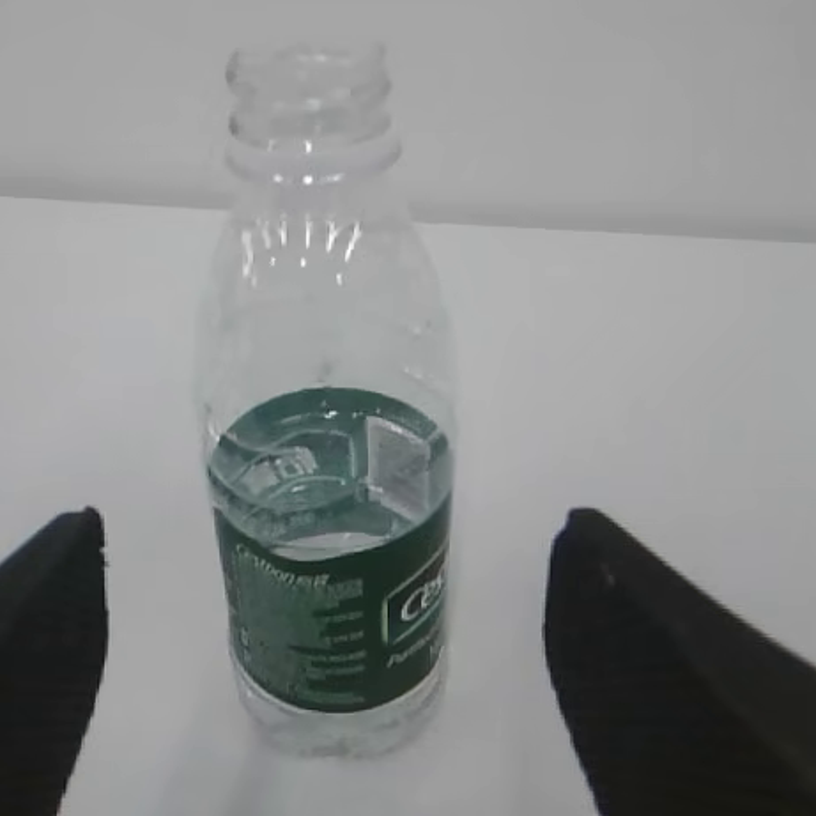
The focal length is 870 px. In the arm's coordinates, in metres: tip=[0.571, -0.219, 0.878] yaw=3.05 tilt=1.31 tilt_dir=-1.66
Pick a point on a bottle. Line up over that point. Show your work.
Bottle: pixel (323, 369)
Where the gripper would land: below the image
Gap right in the image ~ 0.004 m
Gap up in the image ~ 0.209 m
Image right, in the arm's axes = (cos(yaw), sin(yaw)) = (cos(3.05), sin(3.05)) = (-0.996, 0.091)
Image up, in the arm's axes = (-sin(yaw), cos(yaw)) = (-0.091, -0.996)
Move = gap right * image right + gap up * image up = 0.004 * (-0.996, 0.091) + 0.209 * (-0.091, -0.996) = (-0.023, -0.208) m
Target = tip + move = (0.571, -0.219) + (-0.023, -0.208) = (0.548, -0.427) m
Distance to move = sqrt((-0.023)**2 + (-0.208)**2) = 0.209 m
Lined up before the move (within 0.02 m)? 0.209 >= 0.02, so no
